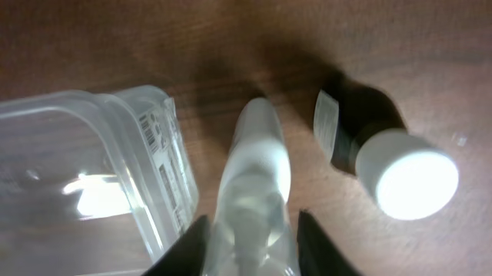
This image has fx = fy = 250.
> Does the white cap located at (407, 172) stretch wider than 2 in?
nope
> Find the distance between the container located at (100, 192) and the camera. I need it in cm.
23.4 cm or so.
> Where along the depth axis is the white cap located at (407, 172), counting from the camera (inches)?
Roughly 3.4 in from the viewpoint.
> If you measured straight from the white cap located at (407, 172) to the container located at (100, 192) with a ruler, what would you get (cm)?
My estimate is 24.6 cm.
